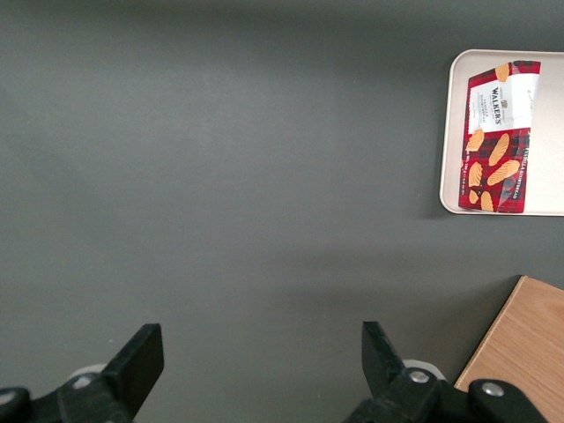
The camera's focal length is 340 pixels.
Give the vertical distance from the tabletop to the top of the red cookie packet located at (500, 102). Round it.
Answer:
11 cm
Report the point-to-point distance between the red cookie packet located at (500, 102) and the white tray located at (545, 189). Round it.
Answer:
20 cm
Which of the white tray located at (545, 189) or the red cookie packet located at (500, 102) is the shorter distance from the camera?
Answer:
The red cookie packet
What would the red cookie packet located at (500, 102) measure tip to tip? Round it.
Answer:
21 cm
